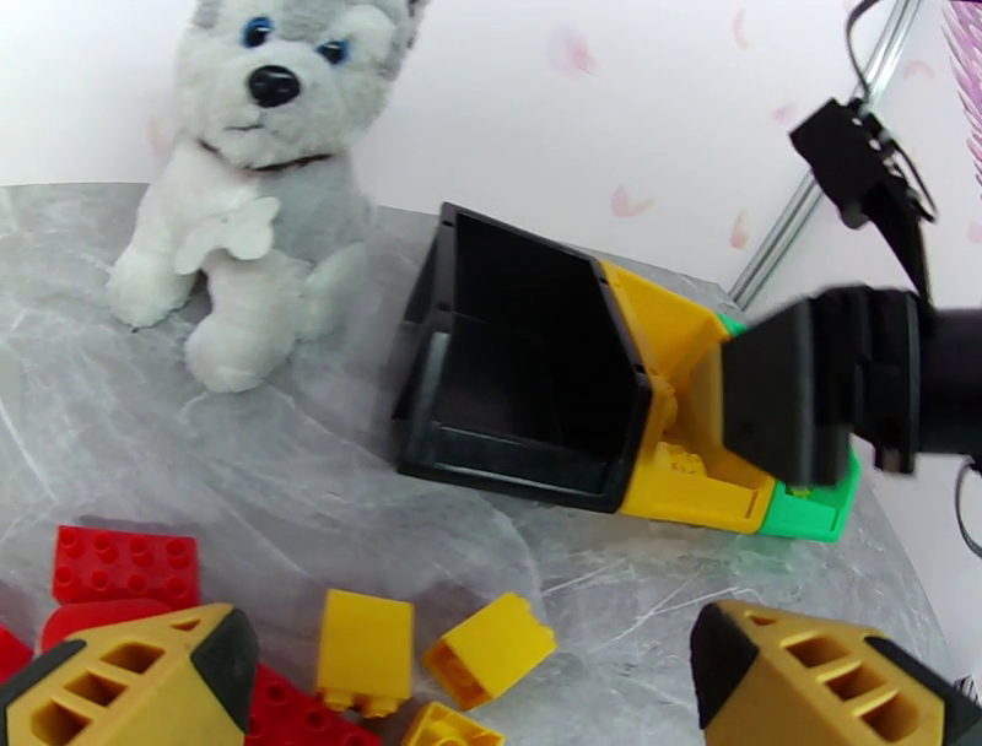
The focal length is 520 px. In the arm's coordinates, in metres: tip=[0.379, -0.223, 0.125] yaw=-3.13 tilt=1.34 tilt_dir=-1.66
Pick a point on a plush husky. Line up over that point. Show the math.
Plush husky: at (247, 184)
Where the gripper would land: (377, 713)
Error right in the image ≈ -0.106 m
Error up in the image ≈ 0.172 m
Image right, in the arm's axes = (cos(yaw), sin(yaw)) = (cos(-3.13), sin(-3.13)) = (-1.000, -0.012)
Image up, in the arm's axes = (-sin(yaw), cos(yaw)) = (0.012, -1.000)
Move = error right · image right + error up · image up = -0.106 · (-1.000, -0.012) + 0.172 · (0.012, -1.000) = (0.108, -0.171) m
Target = tip + move = (0.379, -0.223) + (0.108, -0.171) = (0.487, -0.394) m
Length of the move = √(0.108² + (-0.171)²) = 0.202 m
Lined up before the move (within 0.02 m)? 0.202 ≥ 0.02, so no
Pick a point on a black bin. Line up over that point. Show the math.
Black bin: at (517, 368)
Where the gripper would land: (377, 713)
Error right in the image ≈ 0.078 m
Error up in the image ≈ 0.239 m
Image right, in the arm's axes = (cos(yaw), sin(yaw)) = (cos(-3.13), sin(-3.13)) = (-1.000, -0.012)
Image up, in the arm's axes = (-sin(yaw), cos(yaw)) = (0.012, -1.000)
Move = error right · image right + error up · image up = 0.078 · (-1.000, -0.012) + 0.239 · (0.012, -1.000) = (-0.075, -0.240) m
Target = tip + move = (0.379, -0.223) + (-0.075, -0.240) = (0.304, -0.463) m
Length of the move = √((-0.075)² + (-0.240)²) = 0.251 m
Lined up before the move (within 0.02 m)? 0.251 ≥ 0.02, so no
